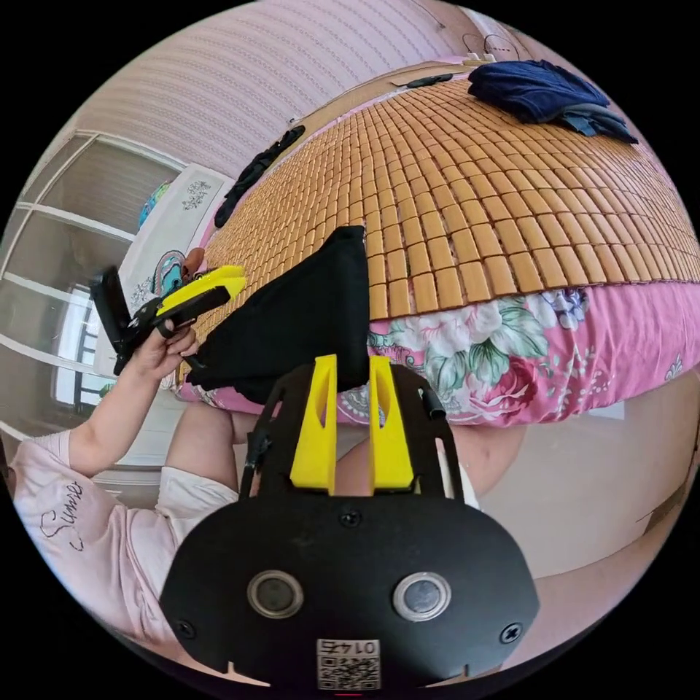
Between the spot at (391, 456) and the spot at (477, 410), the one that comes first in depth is the spot at (391, 456).
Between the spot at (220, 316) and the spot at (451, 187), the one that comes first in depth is the spot at (451, 187).
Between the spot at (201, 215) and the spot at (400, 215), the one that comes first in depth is the spot at (400, 215).
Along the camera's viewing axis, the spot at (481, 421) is six inches out.
